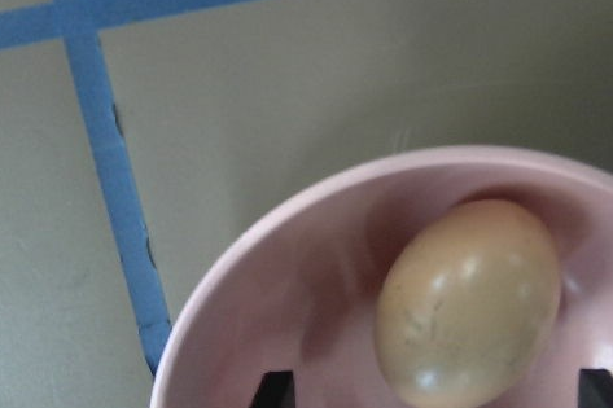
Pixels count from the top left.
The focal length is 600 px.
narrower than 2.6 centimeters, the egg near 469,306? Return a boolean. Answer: false
